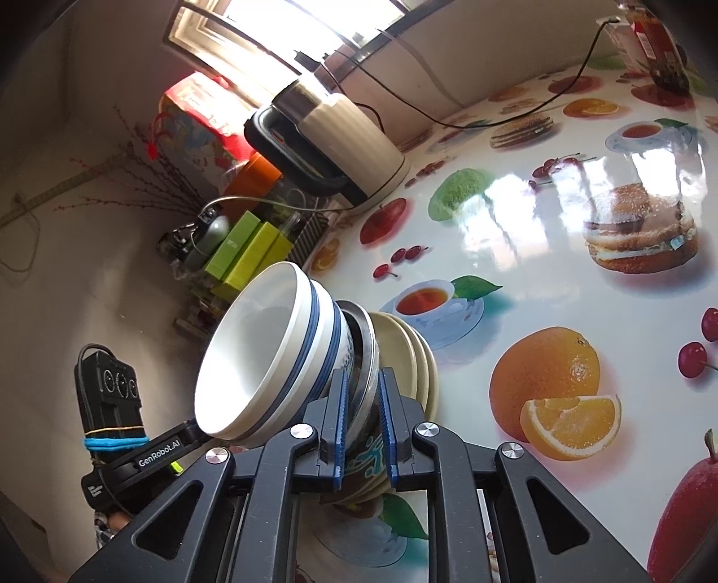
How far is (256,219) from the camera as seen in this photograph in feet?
1.665

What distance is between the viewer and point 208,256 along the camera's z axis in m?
0.512

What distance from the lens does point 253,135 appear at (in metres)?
0.289

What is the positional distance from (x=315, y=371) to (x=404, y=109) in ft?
1.833

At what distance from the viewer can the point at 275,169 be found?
0.515 metres

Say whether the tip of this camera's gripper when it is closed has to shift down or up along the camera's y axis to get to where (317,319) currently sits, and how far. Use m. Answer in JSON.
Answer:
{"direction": "up", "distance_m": 0.029}

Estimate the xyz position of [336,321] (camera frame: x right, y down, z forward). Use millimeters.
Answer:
(-11, 8, 136)

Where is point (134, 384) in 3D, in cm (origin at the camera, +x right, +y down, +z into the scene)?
(-21.8, 7.8, 19.5)

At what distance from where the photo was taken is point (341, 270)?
36.4cm

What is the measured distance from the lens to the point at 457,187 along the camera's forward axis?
0.895ft

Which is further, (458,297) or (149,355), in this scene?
(149,355)

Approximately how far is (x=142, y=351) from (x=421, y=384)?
1086 millimetres

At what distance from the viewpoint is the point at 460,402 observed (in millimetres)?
148

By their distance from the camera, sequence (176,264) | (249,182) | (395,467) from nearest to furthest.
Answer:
(395,467)
(249,182)
(176,264)

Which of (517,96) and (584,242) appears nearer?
(584,242)

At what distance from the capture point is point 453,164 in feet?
1.021

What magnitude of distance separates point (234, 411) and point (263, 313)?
0.071 meters

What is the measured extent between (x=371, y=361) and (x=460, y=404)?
6.3 cm

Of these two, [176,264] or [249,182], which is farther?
[176,264]

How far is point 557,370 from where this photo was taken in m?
0.114

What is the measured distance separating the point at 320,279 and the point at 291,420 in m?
0.299

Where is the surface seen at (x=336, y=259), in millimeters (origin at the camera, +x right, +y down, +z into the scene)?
(-31, -65, 394)

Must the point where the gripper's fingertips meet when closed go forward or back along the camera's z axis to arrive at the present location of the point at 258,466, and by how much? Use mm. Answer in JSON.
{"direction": "back", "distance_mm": 65}

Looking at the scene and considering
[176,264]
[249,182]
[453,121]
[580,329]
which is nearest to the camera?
[580,329]

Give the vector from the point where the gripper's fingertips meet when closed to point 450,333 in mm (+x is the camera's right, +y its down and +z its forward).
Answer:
(62, -16, 54)

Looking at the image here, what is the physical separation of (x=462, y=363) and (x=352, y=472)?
94 mm

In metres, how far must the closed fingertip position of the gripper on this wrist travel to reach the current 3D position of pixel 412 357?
0.039
